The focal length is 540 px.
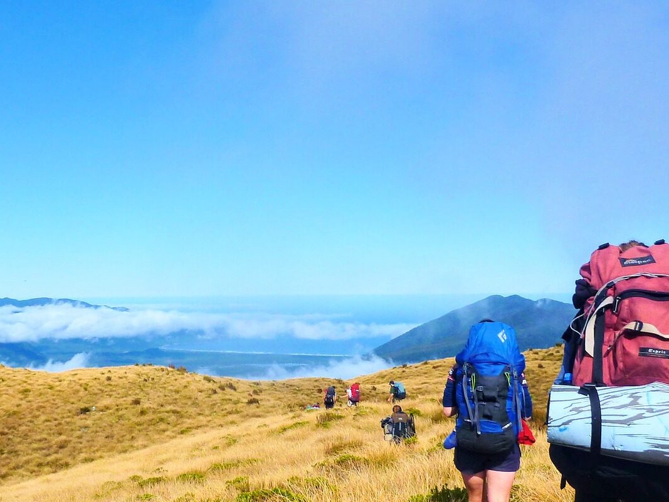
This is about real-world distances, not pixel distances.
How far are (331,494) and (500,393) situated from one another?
9.61ft

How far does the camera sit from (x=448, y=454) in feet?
29.6

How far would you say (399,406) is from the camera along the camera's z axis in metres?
13.8

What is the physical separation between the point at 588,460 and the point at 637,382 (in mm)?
547

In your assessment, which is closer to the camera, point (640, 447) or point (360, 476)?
point (640, 447)

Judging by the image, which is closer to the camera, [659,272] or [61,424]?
[659,272]

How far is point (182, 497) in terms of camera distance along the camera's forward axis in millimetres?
9428

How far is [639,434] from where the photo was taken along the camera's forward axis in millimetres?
3148

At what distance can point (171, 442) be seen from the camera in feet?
89.0

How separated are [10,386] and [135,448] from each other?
50.5 ft

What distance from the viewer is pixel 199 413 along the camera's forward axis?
34884 mm

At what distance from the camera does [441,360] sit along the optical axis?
51874mm

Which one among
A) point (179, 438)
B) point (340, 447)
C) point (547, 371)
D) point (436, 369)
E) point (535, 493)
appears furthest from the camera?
point (436, 369)

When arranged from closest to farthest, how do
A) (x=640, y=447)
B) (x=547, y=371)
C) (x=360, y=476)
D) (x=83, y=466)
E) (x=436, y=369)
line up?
1. (x=640, y=447)
2. (x=360, y=476)
3. (x=83, y=466)
4. (x=547, y=371)
5. (x=436, y=369)

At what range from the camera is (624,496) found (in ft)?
10.9

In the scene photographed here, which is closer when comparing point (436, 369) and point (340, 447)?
point (340, 447)

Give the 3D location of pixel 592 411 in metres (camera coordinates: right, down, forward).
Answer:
(1.38, 0.88, 3.25)

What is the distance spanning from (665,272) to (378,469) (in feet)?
20.7

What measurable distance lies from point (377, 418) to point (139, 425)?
1863 cm

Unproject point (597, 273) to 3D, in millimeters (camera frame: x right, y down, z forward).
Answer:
(1687, 149, 3876)

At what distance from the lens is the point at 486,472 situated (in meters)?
5.01

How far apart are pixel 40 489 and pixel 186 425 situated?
14.3 metres

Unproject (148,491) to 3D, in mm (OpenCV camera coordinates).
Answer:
(-4420, 5678, 12266)
